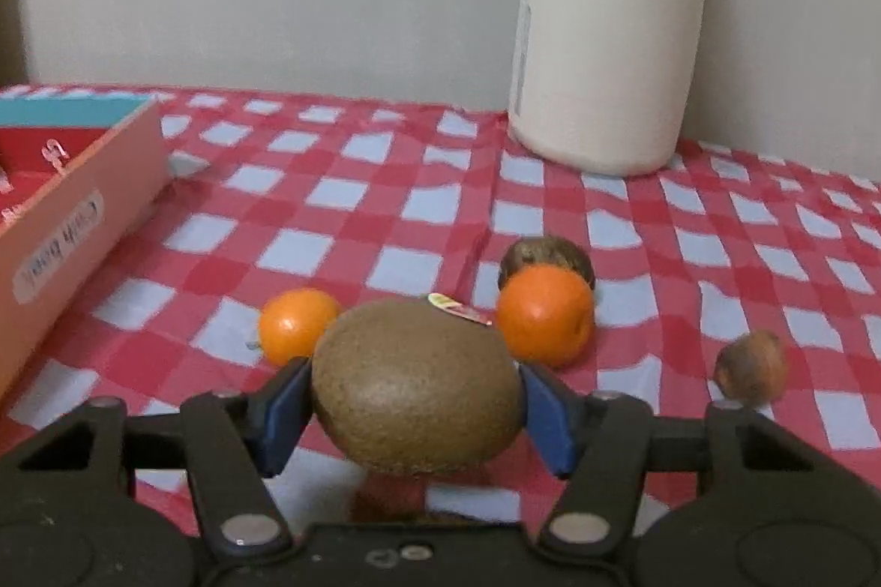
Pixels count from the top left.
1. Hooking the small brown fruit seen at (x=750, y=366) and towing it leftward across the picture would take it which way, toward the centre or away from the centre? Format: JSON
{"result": "toward the centre"}
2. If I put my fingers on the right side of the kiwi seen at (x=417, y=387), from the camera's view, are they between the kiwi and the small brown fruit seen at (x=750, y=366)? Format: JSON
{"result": "yes"}
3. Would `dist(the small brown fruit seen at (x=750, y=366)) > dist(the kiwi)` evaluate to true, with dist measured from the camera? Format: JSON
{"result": "yes"}
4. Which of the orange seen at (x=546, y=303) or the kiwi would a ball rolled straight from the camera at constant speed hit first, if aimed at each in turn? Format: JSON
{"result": "the kiwi"}
